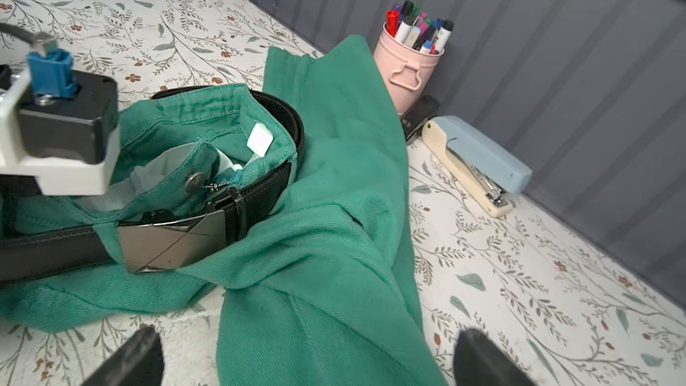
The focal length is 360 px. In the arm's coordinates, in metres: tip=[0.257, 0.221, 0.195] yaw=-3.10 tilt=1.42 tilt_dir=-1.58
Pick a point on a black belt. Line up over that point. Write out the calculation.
Black belt: pixel (165, 242)
Going straight down, the gripper lands: below the image
Offset right in the image ≈ -0.066 m
Offset up in the image ≈ 0.112 m
Image right, in the arm's axes = (cos(yaw), sin(yaw)) = (cos(-3.10), sin(-3.10)) = (-0.999, -0.042)
Image up, in the arm's axes = (-sin(yaw), cos(yaw)) = (0.042, -0.999)
Move = offset right × image right + offset up × image up = -0.066 × (-0.999, -0.042) + 0.112 × (0.042, -0.999) = (0.071, -0.109) m
Target = tip + move = (0.257, 0.221) + (0.071, -0.109) = (0.328, 0.112) m
Distance to move = √(0.071² + (-0.109)²) = 0.130 m
Already lined up (within 0.02 m)? 0.130 ≥ 0.02, so no
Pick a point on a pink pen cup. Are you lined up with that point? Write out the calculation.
Pink pen cup: pixel (404, 65)
Going straight down, the gripper lands: below the image
Offset right in the image ≈ 0.148 m
Offset up in the image ≈ 0.406 m
Image right, in the arm's axes = (cos(yaw), sin(yaw)) = (cos(-3.10), sin(-3.10)) = (-0.999, -0.042)
Image up, in the arm's axes = (-sin(yaw), cos(yaw)) = (0.042, -0.999)
Move = offset right × image right + offset up × image up = 0.148 × (-0.999, -0.042) + 0.406 × (0.042, -0.999) = (-0.131, -0.412) m
Target = tip + move = (0.257, 0.221) + (-0.131, -0.412) = (0.126, -0.191) m
Distance to move = √((-0.131)² + (-0.412)²) = 0.432 m
Lined up (within 0.02 m)? 0.432 ≥ 0.02, so no
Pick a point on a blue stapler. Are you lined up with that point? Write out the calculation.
Blue stapler: pixel (483, 166)
Going straight down, the gripper lands: below the image
Offset right in the image ≈ 0.267 m
Offset up in the image ≈ 0.314 m
Image right, in the arm's axes = (cos(yaw), sin(yaw)) = (cos(-3.10), sin(-3.10)) = (-0.999, -0.042)
Image up, in the arm's axes = (-sin(yaw), cos(yaw)) = (0.042, -0.999)
Move = offset right × image right + offset up × image up = 0.267 × (-0.999, -0.042) + 0.314 × (0.042, -0.999) = (-0.254, -0.325) m
Target = tip + move = (0.257, 0.221) + (-0.254, -0.325) = (0.003, -0.104) m
Distance to move = √((-0.254)² + (-0.325)²) = 0.412 m
Lined up (within 0.02 m)? 0.412 ≥ 0.02, so no
